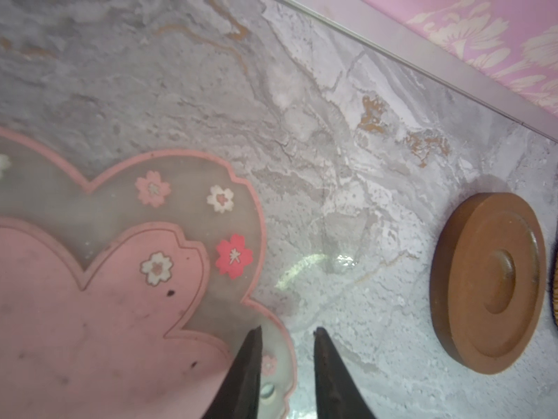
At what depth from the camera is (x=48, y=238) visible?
3.02 inches

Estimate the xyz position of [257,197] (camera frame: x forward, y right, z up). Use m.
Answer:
(0.099, -0.009, 0.005)

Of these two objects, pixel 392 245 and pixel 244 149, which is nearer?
pixel 244 149

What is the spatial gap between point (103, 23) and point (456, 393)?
257mm

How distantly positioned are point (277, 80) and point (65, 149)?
0.080 meters

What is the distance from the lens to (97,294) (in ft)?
0.268

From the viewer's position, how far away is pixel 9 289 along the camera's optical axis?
7.4cm

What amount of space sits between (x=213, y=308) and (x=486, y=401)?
20.9cm

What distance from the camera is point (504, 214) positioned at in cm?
14.8

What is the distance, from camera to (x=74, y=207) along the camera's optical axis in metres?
0.079

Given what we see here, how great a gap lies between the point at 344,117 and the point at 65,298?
5.03 inches

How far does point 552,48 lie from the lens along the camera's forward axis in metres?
0.147

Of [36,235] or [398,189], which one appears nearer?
[36,235]

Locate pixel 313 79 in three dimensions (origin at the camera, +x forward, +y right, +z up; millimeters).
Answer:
(108, 16, 57)

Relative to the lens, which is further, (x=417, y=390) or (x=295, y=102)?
(x=417, y=390)

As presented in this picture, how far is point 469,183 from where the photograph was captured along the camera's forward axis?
0.493 feet

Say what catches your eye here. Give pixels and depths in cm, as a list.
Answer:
- pink flower coaster (64, 290): 7.9 cm

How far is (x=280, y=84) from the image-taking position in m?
0.103
